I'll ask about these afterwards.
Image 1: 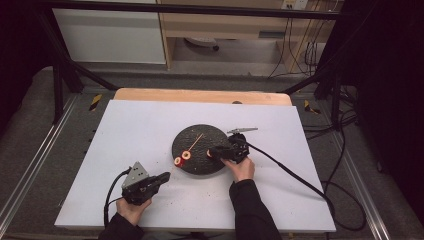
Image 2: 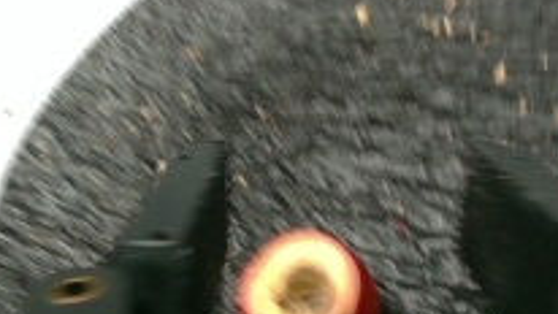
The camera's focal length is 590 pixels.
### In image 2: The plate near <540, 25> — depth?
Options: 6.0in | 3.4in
6.0in

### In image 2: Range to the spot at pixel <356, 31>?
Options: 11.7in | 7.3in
7.3in

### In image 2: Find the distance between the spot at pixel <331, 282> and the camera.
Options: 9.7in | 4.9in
4.9in

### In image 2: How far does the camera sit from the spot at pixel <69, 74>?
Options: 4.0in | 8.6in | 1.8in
8.6in

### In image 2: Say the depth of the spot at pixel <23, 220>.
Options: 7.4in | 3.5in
7.4in

